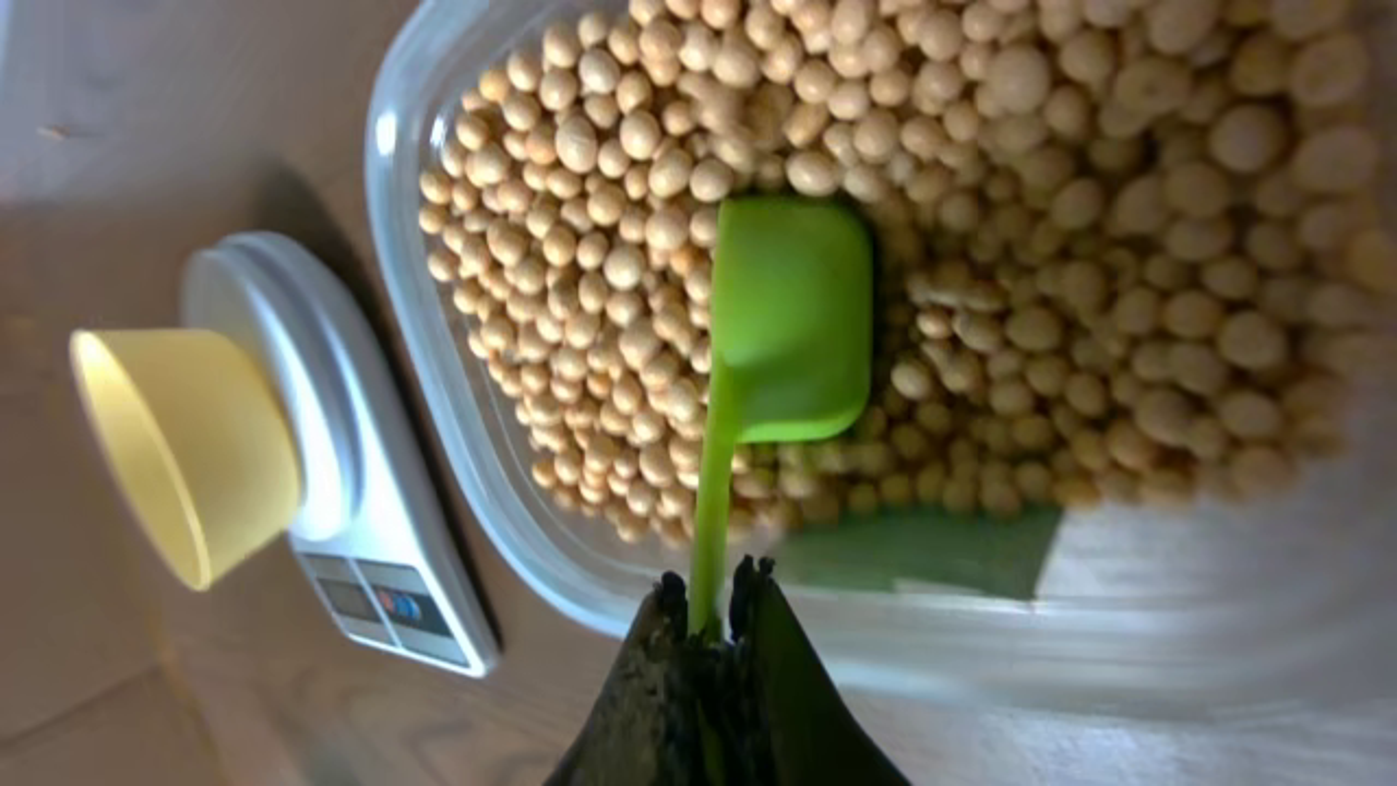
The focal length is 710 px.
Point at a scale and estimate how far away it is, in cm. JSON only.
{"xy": [265, 295], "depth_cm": 28.1}
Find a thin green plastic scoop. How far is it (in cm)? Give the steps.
Pixel: (793, 263)
Endpoints: (709, 413), (850, 424)
Size in pixels = √((850 − 709)² + (424 − 413)²) = 141 px
Actual size ≈ 2.2 cm
Distance = focal length × actual size / size in pixels = 710 × 2.2 / 141 = 11.1 cm
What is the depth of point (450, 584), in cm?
30.6
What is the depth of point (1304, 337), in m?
0.076
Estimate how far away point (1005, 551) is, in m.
0.099
